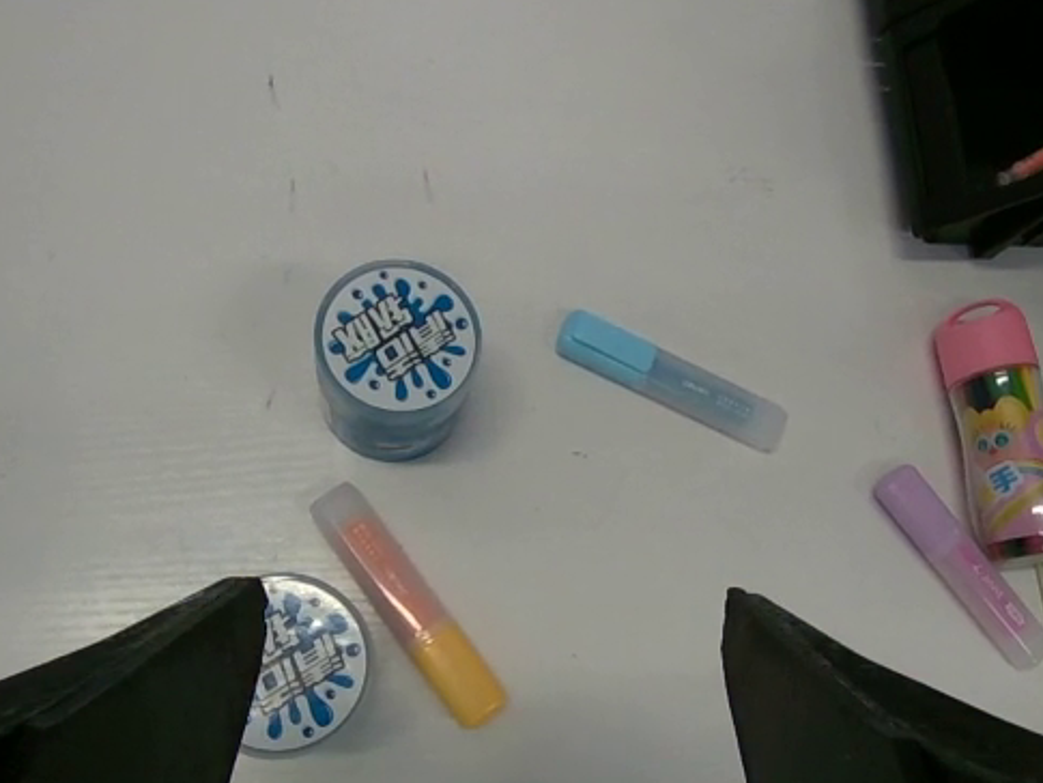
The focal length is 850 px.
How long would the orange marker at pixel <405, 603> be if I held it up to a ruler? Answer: The longest measurement of the orange marker at pixel <405, 603> is around 0.117 m.
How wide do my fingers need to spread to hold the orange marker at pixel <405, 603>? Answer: The width of the orange marker at pixel <405, 603> is 0.023 m.
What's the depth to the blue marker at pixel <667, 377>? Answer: The camera depth at the blue marker at pixel <667, 377> is 0.399 m.
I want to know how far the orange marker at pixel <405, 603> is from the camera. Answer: The camera depth at the orange marker at pixel <405, 603> is 0.354 m.
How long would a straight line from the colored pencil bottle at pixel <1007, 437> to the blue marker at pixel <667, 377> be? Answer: The 3D distance between the colored pencil bottle at pixel <1007, 437> and the blue marker at pixel <667, 377> comes to 0.166 m.
